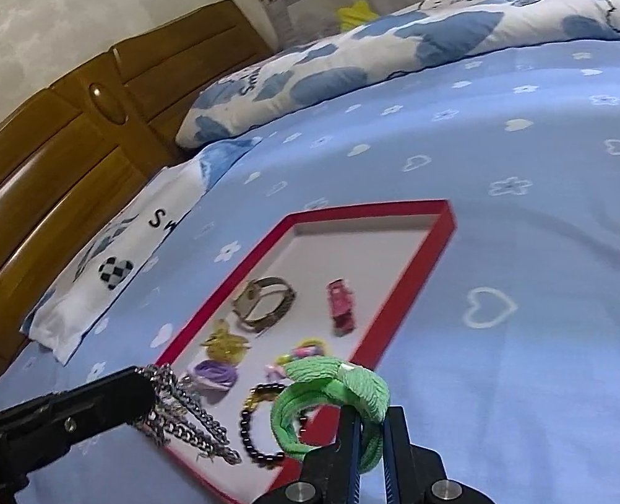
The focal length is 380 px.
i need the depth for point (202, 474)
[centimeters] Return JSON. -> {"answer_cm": 22.9}
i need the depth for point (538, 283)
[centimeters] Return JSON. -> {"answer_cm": 22.8}
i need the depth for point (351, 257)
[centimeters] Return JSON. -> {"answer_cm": 36.6}
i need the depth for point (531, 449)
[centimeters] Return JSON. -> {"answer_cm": 14.6}
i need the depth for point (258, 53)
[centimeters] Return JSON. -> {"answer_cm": 160.9}
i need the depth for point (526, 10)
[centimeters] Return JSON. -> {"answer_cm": 67.2}
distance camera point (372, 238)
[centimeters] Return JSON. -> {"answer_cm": 37.3}
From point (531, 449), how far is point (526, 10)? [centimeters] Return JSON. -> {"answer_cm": 95.2}
